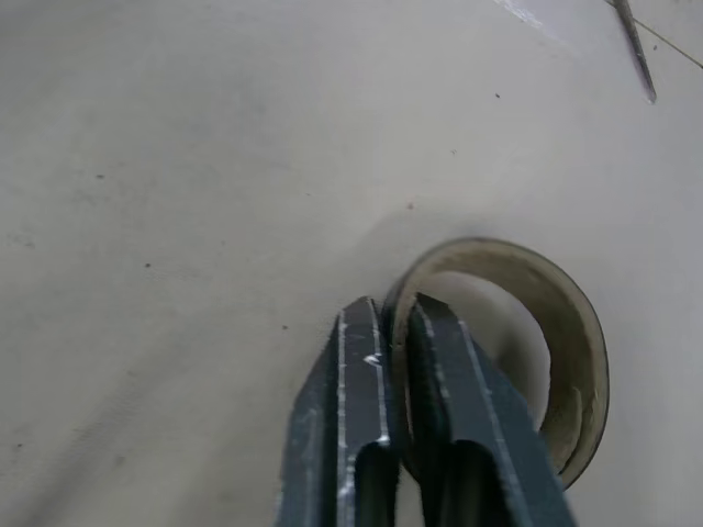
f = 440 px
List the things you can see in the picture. Gripper jaws, a ring, a thin pointed object, a pale surface
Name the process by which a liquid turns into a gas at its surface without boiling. The process is called evaporation.
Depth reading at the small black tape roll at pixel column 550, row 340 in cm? 9.8
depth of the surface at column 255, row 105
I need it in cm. 10.8
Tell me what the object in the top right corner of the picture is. It is a thin, dark object with a pointed end, only partly in view.
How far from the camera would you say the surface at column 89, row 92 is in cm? 9.9
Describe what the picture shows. Dark gripper jaws straddle the wall of a hollow ring, which looks like a roll of tape, on a pale, speckled surface.
